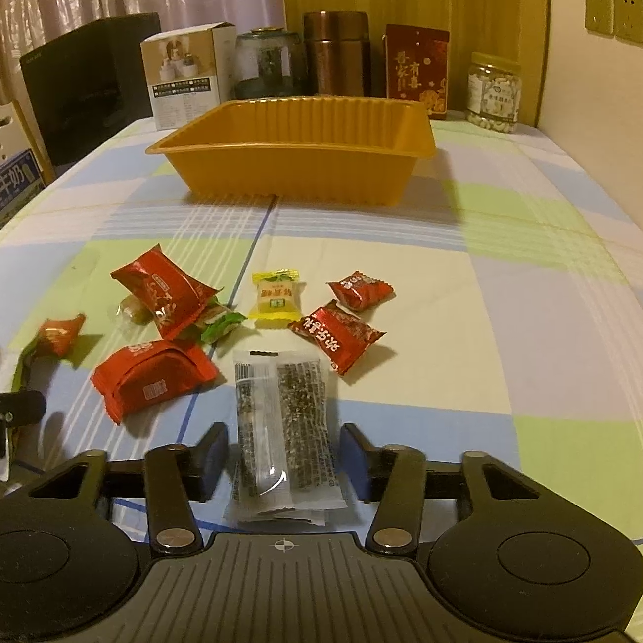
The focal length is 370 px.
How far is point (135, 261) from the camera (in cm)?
21.8
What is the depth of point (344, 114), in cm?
40.5
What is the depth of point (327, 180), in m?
0.308
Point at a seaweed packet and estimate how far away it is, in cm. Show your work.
Position in the image: (285, 426)
Endpoints: (237, 435), (330, 437)
Size in the image = sqrt((330 - 237)^2 + (437 - 435)^2) = 93 px
Physical size: about 3.6 cm
Distance from the camera = focal length * physical size / size in the image = 370 * 3.6 / 93 = 14.3 cm
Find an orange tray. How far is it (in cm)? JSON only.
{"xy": [299, 168], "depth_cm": 30.2}
